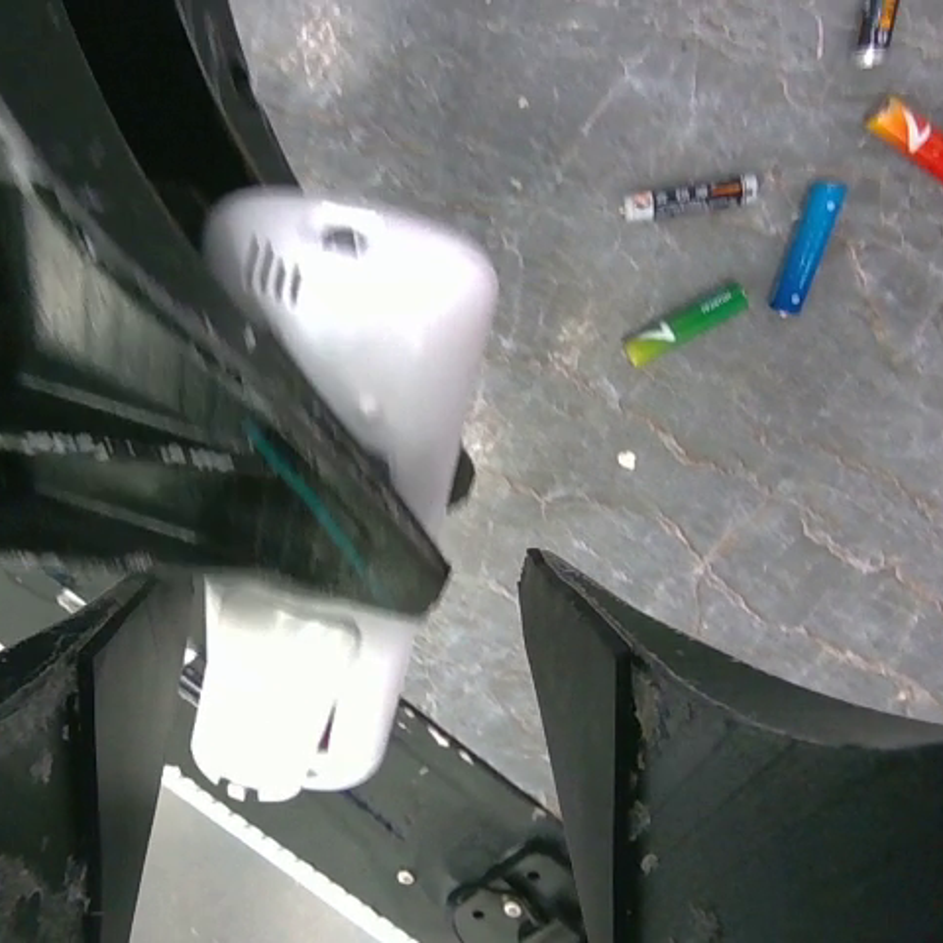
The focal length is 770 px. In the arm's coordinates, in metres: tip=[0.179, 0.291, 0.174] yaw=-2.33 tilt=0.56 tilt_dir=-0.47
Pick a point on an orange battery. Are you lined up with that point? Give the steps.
Orange battery: pixel (892, 122)
Going straight down, the gripper lands at: (352, 566)
Gap right in the picture ≈ 0.145 m
Gap up in the picture ≈ 0.088 m
Picture right, in the arm's axes = (cos(yaw), sin(yaw)) = (cos(-2.33), sin(-2.33)) = (-0.688, -0.725)
Picture up, in the arm's axes = (-sin(yaw), cos(yaw)) = (0.725, -0.688)
Move = gap right * picture right + gap up * picture up = 0.145 * (-0.688, -0.725) + 0.088 * (0.725, -0.688) = (-0.036, -0.166) m
Target = tip + move = (0.179, 0.291) + (-0.036, -0.166) = (0.143, 0.125) m
Distance to move = sqrt((-0.036)^2 + (-0.166)^2) = 0.170 m
Lined up (within 0.02 m)? 0.170 >= 0.02, so no
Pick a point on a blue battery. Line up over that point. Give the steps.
Blue battery: pixel (828, 195)
Going straight down, the gripper lands at: (352, 566)
Gap right in the picture ≈ 0.131 m
Gap up in the picture ≈ 0.067 m
Picture right, in the arm's axes = (cos(yaw), sin(yaw)) = (cos(-2.33), sin(-2.33)) = (-0.688, -0.725)
Picture up, in the arm's axes = (-sin(yaw), cos(yaw)) = (0.725, -0.688)
Move = gap right * picture right + gap up * picture up = 0.131 * (-0.688, -0.725) + 0.067 * (0.725, -0.688) = (-0.042, -0.141) m
Target = tip + move = (0.179, 0.291) + (-0.042, -0.141) = (0.137, 0.150) m
Distance to move = sqrt((-0.042)^2 + (-0.141)^2) = 0.147 m
Already lined up (within 0.02 m)? 0.147 >= 0.02, so no
